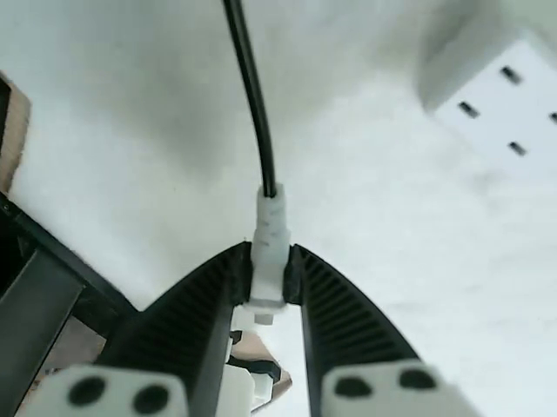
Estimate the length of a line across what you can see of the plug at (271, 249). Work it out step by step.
Physical size ≈ 1.2 cm
Edges: (251, 247), (289, 251)
Size in the image = √((289 - 251)² + (251 - 247)²) = 38 px
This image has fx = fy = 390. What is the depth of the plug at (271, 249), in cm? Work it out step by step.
Depth = focal length × physical size / size in the image = 390 × 1.2 / 38 = 12.3 cm
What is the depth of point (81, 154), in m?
0.164
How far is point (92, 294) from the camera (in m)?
0.224
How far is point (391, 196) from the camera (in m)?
0.162
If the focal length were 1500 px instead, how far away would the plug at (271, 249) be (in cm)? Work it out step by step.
Depth = focal length × physical size / size in the image = 1500 × 1.2 / 38 = 47.4 cm
